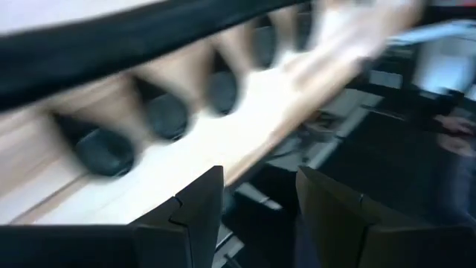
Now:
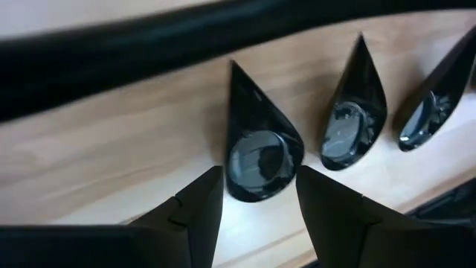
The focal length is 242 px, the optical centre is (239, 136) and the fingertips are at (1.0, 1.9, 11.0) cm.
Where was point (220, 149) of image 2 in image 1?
[70, 150]
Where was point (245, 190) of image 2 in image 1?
[106, 170]
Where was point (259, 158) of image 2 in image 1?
[105, 148]
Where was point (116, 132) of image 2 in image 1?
out of view
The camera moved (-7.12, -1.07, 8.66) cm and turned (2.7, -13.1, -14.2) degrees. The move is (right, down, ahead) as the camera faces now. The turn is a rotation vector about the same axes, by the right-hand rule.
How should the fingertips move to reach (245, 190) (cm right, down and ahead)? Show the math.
In image 1: (106, 170)
Lens distortion: small
With the camera's turn undone = (106, 170) rotated by (-2.7, 13.1, 14.2) degrees = (165, 154)
Disparity in x = 165 - 245 = -80 px
Pixels from centre = 165 - 239 = -74 px
Depth = (focal length × move right - pixels from centre × move ahead) / disparity = (242 × (-7.12) - (-74) × 8.66) / (-80) = (-1723.04 - (-640.84)) / (-80) = -1082.2 / (-80) = 13.5 cm
Right of the camera = (x - centre x) × depth / focal length = (245 - 239) × 13.5 / 242 = 0.3 cm
Down from the camera = (y - centre y) × depth / focal length = (190 - 136) × 13.5 / 242 = 3.0 cm
Offset = (right, down, depth) - fingertips = (0.3, 3.0, 13.5) - (1.0, 1.9, 11.0) = (-0.7, 1.1, 2.5) cm
Would the fingertips close on that exact spot? no
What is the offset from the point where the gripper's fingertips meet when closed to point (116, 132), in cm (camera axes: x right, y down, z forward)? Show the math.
In image 1: out of view, so can't triangulate
Depth by eye ≈ 11.2 cm
Right of the camera = (x - centre x) × depth / focal length = (116 - 239) × 11.2 / 242 = -5.7 cm
Down from the camera = (y - centre y) × depth / focal length = (132 - 136) × 11.2 / 242 = -0.2 cm
Offset = (right, down, depth) - fingertips = (-5.7, -0.2, 11.2) - (1.0, 1.9, 11.0) = (-6.7, -2.1, 0.2) cm
Would the fingertips close on that exact spot? no
